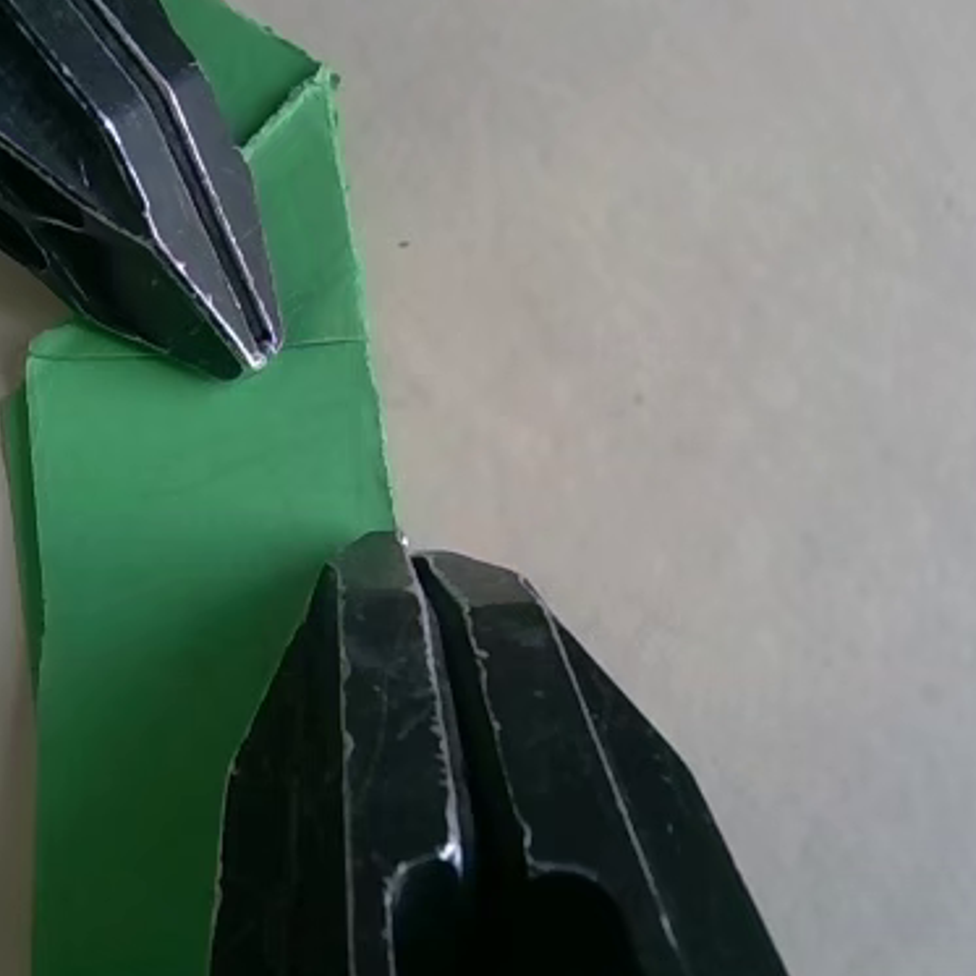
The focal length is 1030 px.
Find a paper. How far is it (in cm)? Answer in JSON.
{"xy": [179, 537], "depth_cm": 10.4}
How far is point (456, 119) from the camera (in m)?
0.133
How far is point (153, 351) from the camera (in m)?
0.114
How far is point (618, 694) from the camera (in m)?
0.073
